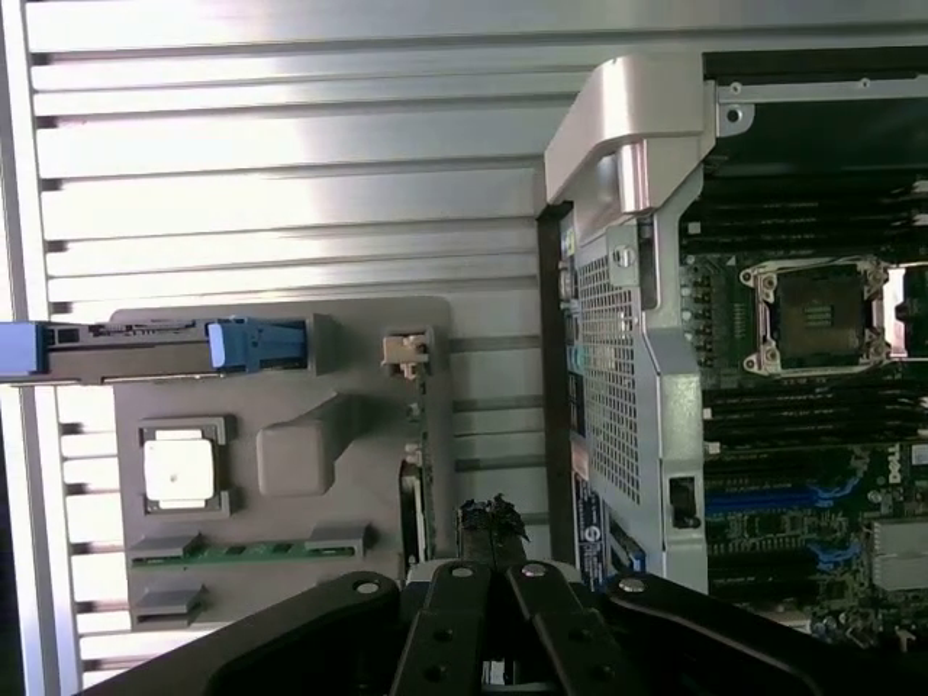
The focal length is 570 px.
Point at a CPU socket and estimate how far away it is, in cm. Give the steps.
Pixel: (819, 305)
Opposite edges: (757, 319), (882, 315)
Span in the image = √((882 − 757)² + (319 − 315)²) = 125 px
True span ≈ 8.1 cm
Depth = focal length × true span / span in the image = 570 × 8.1 / 125 = 36.9 cm
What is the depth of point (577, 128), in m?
0.245
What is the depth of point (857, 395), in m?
0.367
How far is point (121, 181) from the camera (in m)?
0.370
